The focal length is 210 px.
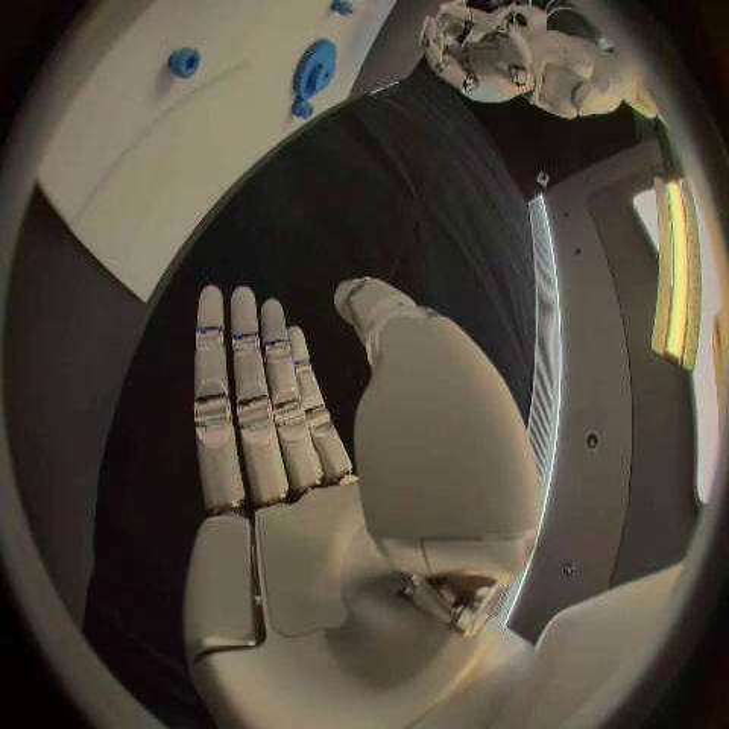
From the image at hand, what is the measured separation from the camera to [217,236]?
16.8 cm

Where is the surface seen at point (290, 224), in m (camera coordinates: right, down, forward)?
(-0.082, -0.131, 0.211)

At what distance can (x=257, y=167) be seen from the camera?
7.15 inches

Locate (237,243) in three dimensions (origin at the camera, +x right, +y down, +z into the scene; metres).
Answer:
(-0.131, -0.102, 0.181)

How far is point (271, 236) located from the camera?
0.20 meters

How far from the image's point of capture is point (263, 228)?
0.19 m

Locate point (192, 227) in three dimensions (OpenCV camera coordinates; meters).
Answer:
(-0.163, -0.106, 0.141)

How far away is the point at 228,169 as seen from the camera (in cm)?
14.9

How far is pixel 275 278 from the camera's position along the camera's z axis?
0.670ft

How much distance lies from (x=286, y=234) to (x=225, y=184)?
0.08 meters

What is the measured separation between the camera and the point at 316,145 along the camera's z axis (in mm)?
225

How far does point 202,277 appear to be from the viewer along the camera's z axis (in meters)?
0.16

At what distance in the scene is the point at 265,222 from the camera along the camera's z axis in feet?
0.64
